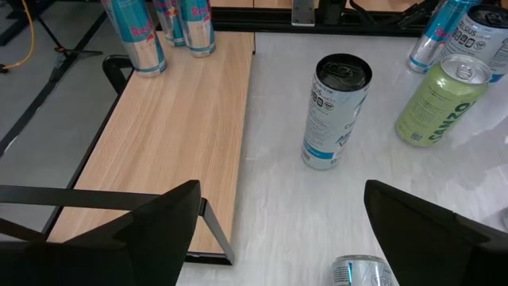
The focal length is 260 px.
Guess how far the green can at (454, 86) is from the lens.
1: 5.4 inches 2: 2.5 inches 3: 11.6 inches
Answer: 3
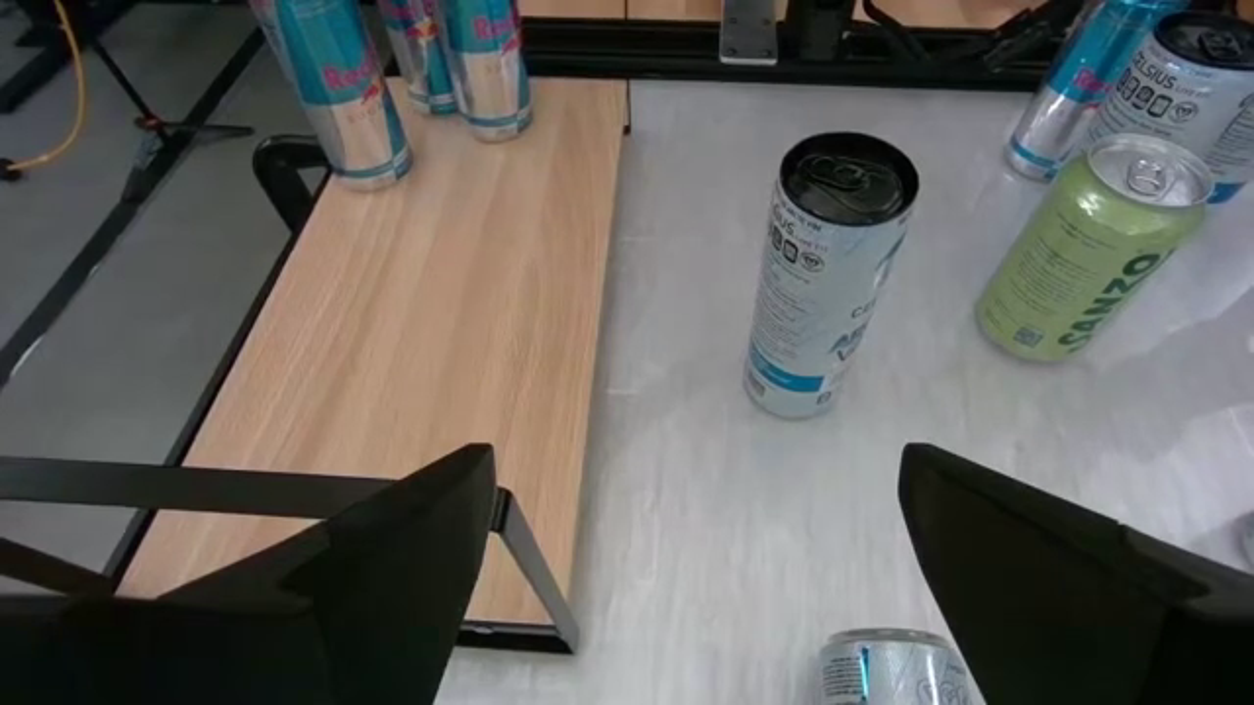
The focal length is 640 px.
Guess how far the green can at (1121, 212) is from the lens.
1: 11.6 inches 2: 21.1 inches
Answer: 1
